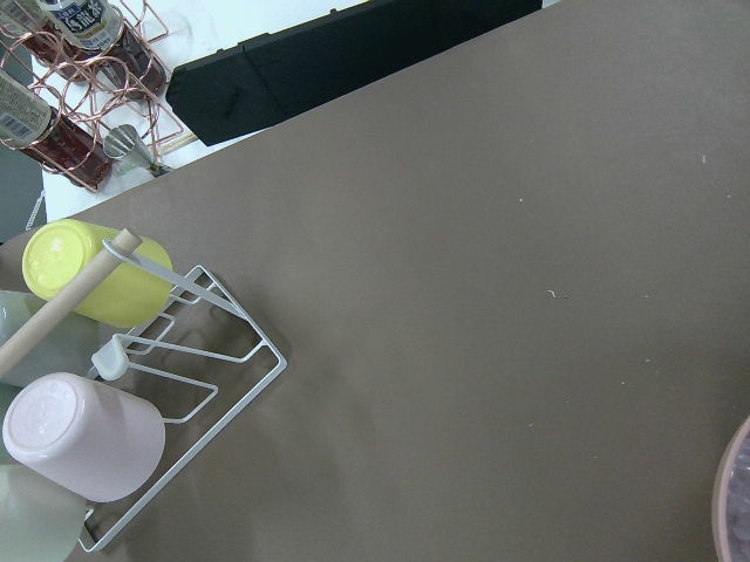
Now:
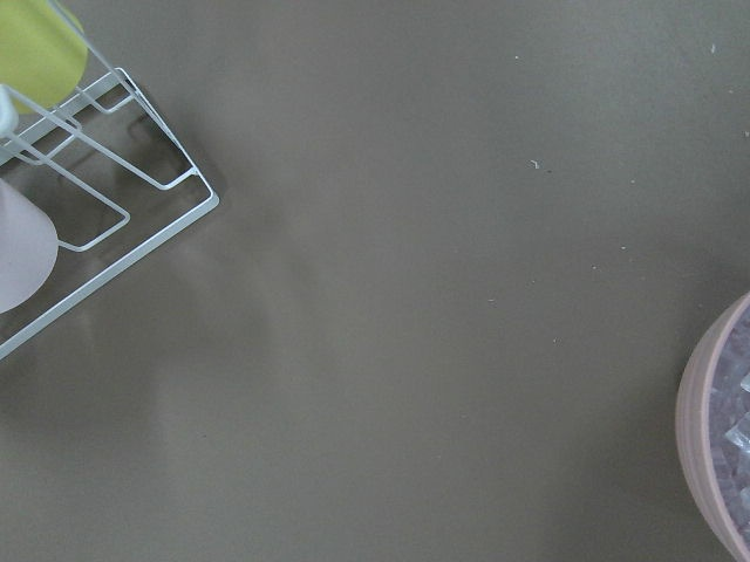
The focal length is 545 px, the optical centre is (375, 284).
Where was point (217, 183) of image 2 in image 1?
[283, 347]
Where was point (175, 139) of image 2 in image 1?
[246, 317]
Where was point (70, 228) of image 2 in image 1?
[173, 404]
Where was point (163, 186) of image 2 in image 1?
[241, 359]
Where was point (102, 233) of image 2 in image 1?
[198, 404]
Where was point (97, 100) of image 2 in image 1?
[182, 295]
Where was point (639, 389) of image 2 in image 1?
[685, 497]
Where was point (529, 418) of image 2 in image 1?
[582, 535]
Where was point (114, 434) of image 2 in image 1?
out of view
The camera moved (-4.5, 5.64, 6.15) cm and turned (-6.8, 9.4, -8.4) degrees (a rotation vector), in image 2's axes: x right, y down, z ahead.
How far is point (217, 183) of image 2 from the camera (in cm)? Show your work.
In image 1: (283, 347)
Lens distortion: small
Corrected for the turn = (283, 347) rotated by (6.8, -9.4, 8.4) degrees = (185, 262)
Shift in y = 262 - 183 = 79 px
Pixels from centre = 262 - 284 = -22 px
Depth = (focal length * move down - pixels from centre * move ahead) / shift = (545 * 5.64 - (-22) * 6.15) / 79 = (3073.8 - (-135.3)) / 79 = 3209.1 / 79 = 40.6 cm
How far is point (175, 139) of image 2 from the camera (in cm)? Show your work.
In image 1: (246, 317)
Lens distortion: small
Corrected for the turn = (246, 317) rotated by (6.8, -9.4, 8.4) degrees = (148, 225)
Shift in y = 225 - 139 = 86 px
Pixels from centre = 225 - 284 = -59 px
Depth = (focal length * move down - pixels from centre * move ahead) / shift = (545 * 5.64 - (-59) * 6.15) / 86 = (3073.8 - (-362.85)) / 86 = 3436.65 / 86 = 40.0 cm
